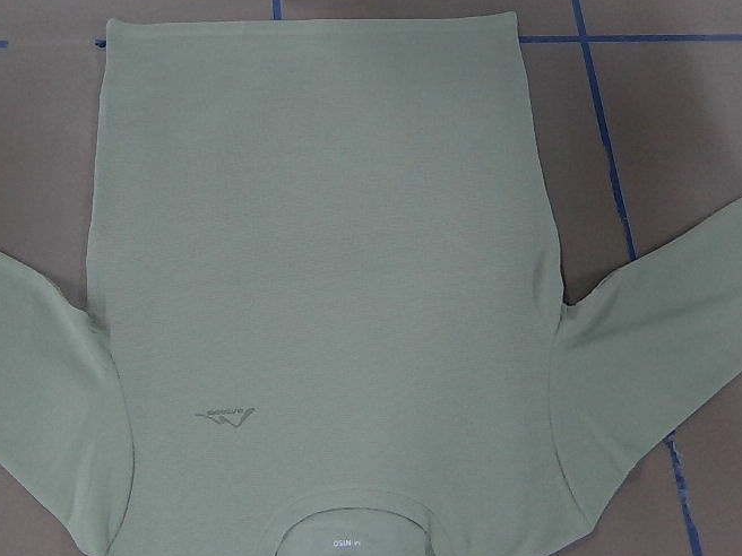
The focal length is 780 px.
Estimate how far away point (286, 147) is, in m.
0.92
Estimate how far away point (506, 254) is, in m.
0.88
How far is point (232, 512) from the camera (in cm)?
75.6
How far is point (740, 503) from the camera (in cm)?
78.4
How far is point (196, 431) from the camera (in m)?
0.79
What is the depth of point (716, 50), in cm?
102.2
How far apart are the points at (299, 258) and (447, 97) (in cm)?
28.6
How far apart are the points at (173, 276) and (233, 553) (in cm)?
29.2
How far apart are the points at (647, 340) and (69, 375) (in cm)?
61.5
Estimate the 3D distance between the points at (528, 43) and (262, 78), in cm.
35.1
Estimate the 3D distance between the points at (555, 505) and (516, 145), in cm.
41.4
